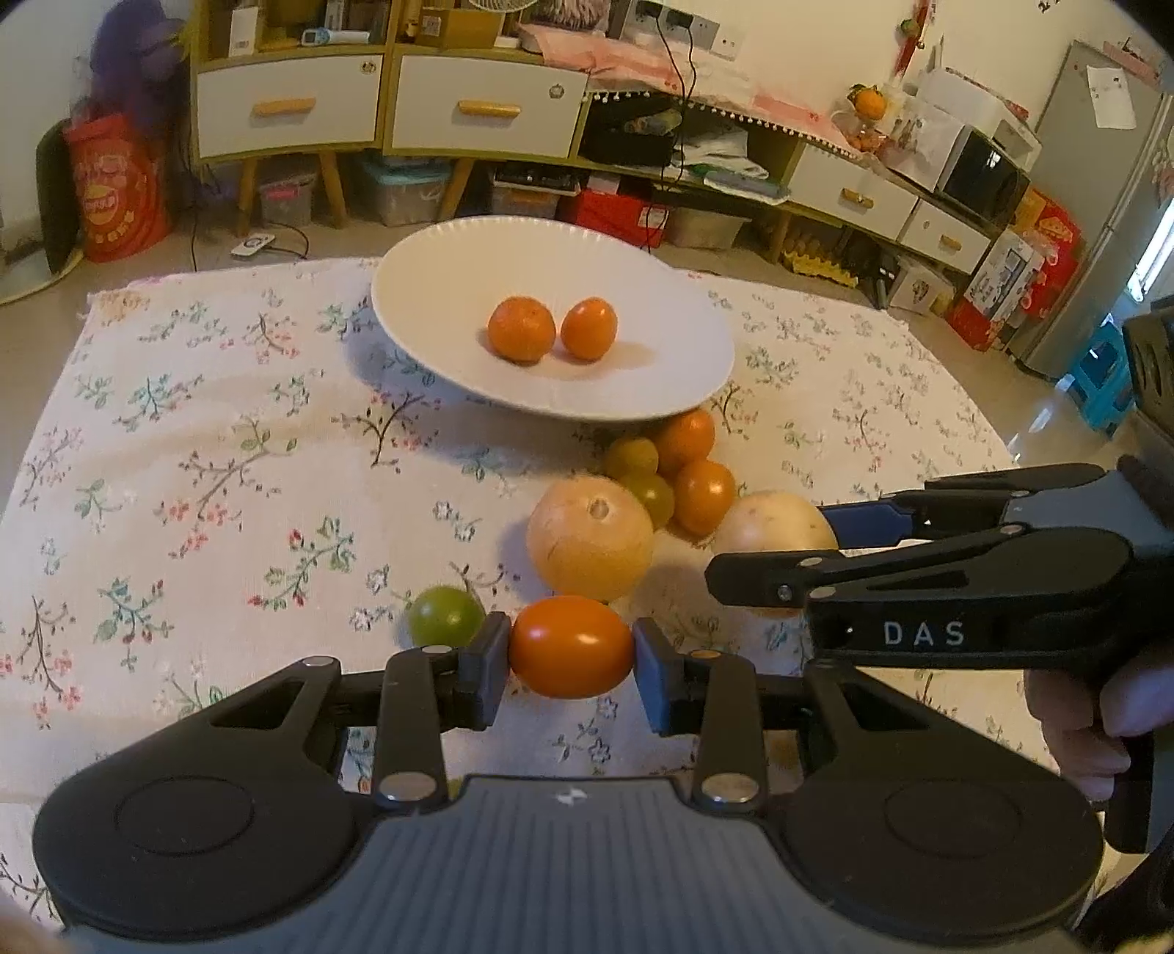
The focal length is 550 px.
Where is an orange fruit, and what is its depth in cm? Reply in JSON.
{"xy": [687, 439], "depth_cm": 26.9}
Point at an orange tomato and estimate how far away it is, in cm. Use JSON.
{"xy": [571, 646], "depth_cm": 13.8}
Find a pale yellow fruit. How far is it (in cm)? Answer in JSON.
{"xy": [771, 518], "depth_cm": 19.1}
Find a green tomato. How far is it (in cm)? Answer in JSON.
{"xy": [445, 615], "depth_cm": 18.8}
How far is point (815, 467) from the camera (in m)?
0.314
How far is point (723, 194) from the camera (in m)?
1.122
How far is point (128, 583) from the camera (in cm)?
17.4
